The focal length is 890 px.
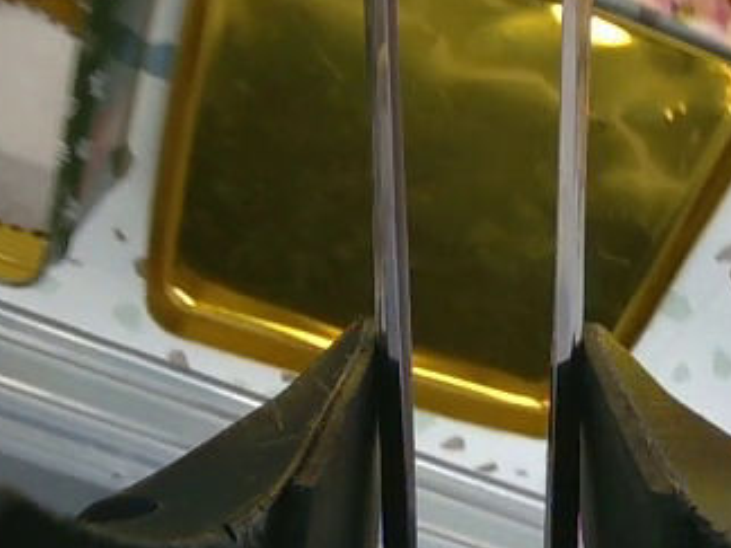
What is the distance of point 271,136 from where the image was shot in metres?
0.303

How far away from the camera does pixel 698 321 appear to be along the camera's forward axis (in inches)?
12.63

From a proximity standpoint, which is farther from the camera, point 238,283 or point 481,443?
point 481,443

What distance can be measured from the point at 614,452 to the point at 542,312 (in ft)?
0.761

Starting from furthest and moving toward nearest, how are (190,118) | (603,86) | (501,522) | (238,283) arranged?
1. (501,522)
2. (238,283)
3. (190,118)
4. (603,86)

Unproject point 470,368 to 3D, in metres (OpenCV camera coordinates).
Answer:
(0.042, 0.038, 0.354)

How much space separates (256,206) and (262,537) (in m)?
0.259

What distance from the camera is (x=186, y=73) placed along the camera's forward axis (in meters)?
0.288

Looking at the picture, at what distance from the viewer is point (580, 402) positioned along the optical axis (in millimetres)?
132

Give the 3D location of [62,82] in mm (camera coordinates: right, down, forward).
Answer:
(-91, -58, 280)

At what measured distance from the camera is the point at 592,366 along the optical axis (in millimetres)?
123

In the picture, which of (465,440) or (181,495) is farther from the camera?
(465,440)

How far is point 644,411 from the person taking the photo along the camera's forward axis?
0.100 m

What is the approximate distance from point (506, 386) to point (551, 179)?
100mm

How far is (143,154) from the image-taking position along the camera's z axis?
31.8 centimetres

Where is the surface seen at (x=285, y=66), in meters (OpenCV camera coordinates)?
(-0.025, -0.066, 0.285)

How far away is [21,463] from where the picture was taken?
0.436 m

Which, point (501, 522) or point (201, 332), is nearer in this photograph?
point (201, 332)

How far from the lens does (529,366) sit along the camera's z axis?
348 millimetres

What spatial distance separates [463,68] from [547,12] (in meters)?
0.032

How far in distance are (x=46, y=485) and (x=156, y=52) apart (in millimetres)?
241

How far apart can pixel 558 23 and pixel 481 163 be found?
0.182 ft

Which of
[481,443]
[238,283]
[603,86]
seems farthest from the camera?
[481,443]
